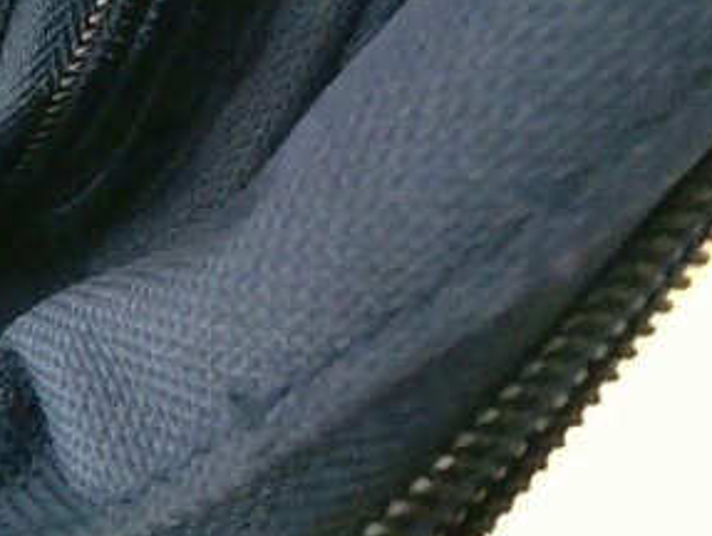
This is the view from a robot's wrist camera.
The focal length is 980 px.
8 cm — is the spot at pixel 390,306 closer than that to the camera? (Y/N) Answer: Y
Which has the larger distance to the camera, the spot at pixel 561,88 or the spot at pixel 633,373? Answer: The spot at pixel 633,373
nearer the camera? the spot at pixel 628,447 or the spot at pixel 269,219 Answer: The spot at pixel 269,219
